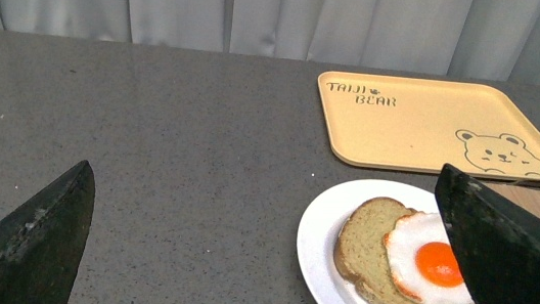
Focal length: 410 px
**Question:** On which side, left or right, of the fingers is the plate near (328,212)?
**Answer:** right

**Question:** How far forward until the jaws are level with the plate near (328,212), in millimeters?
**Answer:** 231 mm

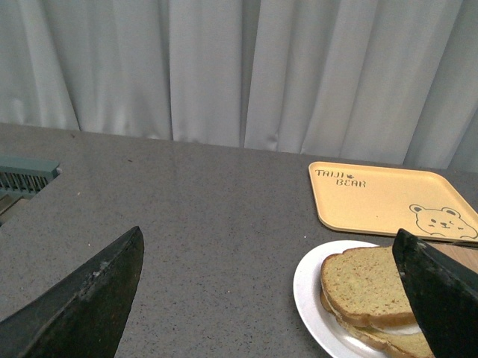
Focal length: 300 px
**Question:** On which side, left or right, of the fingers is the plate near (321,324)?
**Answer:** right

**Question:** How far forward until the jaws are level with the plate near (321,324), in millimeters?
**Answer:** 139 mm

